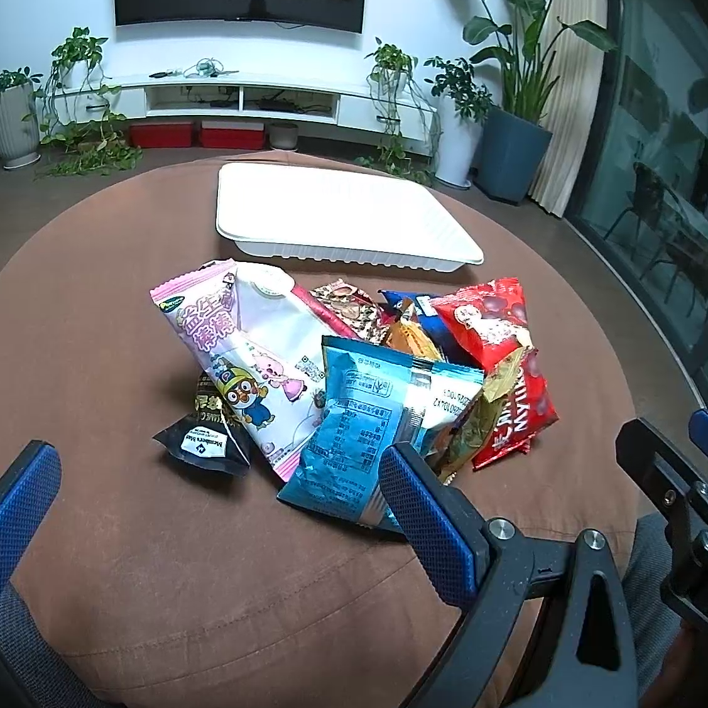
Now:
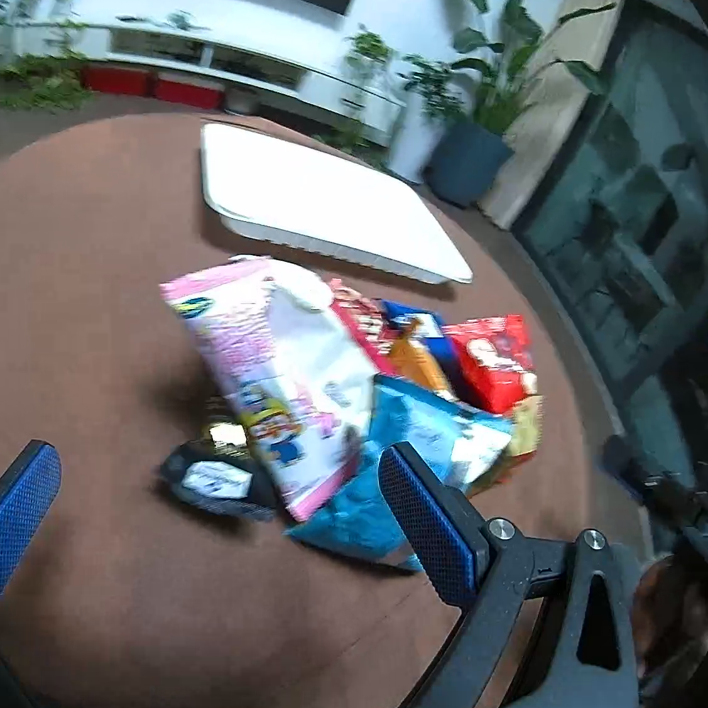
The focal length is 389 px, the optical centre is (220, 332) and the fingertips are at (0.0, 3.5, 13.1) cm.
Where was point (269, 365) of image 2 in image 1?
[228, 339]
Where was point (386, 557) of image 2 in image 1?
[364, 515]
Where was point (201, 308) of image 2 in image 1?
[177, 304]
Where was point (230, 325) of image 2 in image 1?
[196, 312]
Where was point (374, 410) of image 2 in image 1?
[327, 370]
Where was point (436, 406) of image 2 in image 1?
[386, 359]
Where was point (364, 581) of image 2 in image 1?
[354, 546]
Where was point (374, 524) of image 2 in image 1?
[339, 476]
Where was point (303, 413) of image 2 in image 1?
[264, 377]
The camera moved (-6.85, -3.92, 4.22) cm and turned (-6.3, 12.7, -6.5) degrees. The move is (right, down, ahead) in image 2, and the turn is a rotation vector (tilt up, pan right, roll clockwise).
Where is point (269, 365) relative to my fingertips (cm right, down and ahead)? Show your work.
Same point in image 1: (228, 339)
Lens distortion: small
Without the rotation = (228, 339) rotated by (6.3, -12.7, 6.5) degrees = (142, 292)
Shift in x = 142 - 269 = -127 px
Pixels from centre = 142 - 220 = -78 px
Depth = (focal length · move right - pixels from centre · move ahead) / shift = (389 · (-6.85) - (-78) · 4.22) / (-127) = (-2664.65 - (-329.16)) / (-127) = -2335.49 / (-127) = 18.4 cm
Right of the camera = (x - centre x) · depth / focal length = (269 - 220) · 18.4 / 389 = 2.3 cm
Down from the camera = (y - centre y) · depth / focal length = (365 - 332) · 18.4 / 389 = 1.6 cm
Offset = (right, down, depth) - fingertips = (2.3, 1.6, 18.4) - (0.0, 3.5, 13.1) = (2.3, -1.9, 5.3) cm
Is that point where the fingertips would close? no
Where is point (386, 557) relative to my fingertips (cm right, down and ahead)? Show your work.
Same point in image 1: (364, 515)
Lens distortion: too large to triangulate
Depth by eye ≈ 18.2 cm
Right of the camera ≈ 9.6 cm
Down from the camera ≈ 13.0 cm
Offset = (right, down, depth) - fingertips = (9.6, 13.0, 18.2) - (0.0, 3.5, 13.1) = (9.6, 9.5, 5.1) cm
Is that point where the fingertips would close? no
